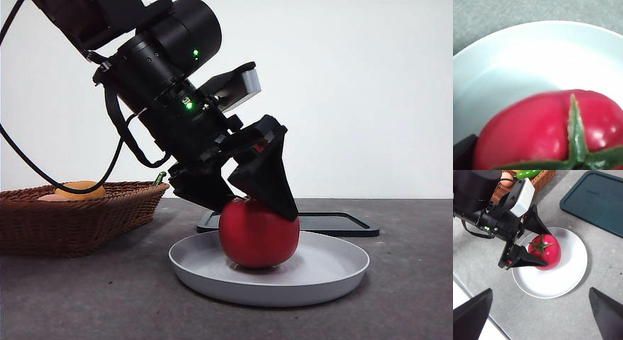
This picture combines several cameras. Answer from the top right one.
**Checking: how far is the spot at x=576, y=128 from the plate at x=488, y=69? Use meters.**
0.088 m

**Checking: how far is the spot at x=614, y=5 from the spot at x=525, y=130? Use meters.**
0.147 m

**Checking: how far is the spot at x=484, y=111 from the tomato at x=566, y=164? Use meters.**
0.084 m

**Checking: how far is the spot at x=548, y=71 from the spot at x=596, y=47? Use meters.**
0.037 m

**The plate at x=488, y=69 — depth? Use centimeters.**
17.5 cm

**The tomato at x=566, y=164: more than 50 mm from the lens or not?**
yes

